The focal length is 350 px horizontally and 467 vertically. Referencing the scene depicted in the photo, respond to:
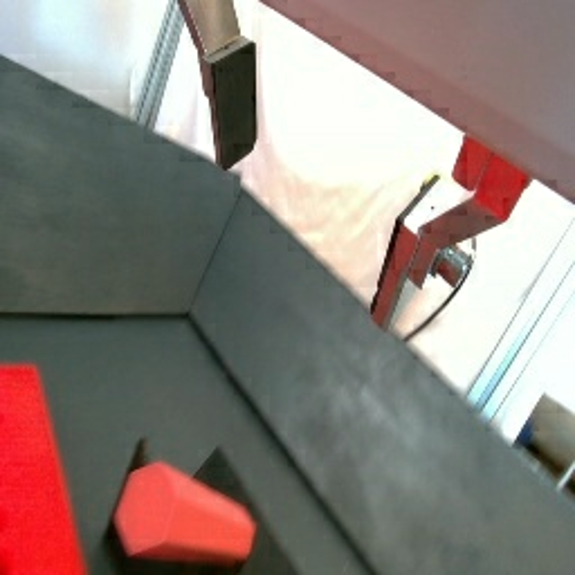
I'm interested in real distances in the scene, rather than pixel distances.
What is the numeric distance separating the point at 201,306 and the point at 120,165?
188mm

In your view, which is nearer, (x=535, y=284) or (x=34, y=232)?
(x=34, y=232)

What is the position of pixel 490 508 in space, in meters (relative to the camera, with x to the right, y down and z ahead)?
(0.237, 0.185, 0.393)

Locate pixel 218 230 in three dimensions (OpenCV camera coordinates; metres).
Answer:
(-0.107, -0.077, 0.609)

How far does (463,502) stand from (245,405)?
0.27m

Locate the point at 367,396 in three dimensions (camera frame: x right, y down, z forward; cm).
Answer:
(11.4, 10.5, 46.2)

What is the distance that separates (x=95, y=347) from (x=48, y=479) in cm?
19.7

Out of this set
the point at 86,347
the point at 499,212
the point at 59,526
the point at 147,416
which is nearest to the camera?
the point at 499,212

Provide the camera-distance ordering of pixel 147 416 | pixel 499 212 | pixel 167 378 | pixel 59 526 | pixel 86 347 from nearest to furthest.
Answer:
pixel 499 212 < pixel 59 526 < pixel 147 416 < pixel 86 347 < pixel 167 378

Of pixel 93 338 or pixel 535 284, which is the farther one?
pixel 535 284

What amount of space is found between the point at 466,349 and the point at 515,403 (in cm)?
8.3

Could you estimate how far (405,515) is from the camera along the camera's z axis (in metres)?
0.40

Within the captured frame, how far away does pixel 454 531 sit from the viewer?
385 millimetres

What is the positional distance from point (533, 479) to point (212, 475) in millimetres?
367

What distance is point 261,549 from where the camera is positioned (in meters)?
0.29

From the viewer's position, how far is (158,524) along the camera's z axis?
168mm

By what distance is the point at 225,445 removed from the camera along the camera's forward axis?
1.299 feet

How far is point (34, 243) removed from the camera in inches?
14.78

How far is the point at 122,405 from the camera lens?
0.36 m

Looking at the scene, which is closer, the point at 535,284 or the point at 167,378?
the point at 167,378

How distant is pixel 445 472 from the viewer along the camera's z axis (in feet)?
1.35

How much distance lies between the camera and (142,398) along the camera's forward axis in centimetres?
37.9

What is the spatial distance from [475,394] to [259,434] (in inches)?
12.22
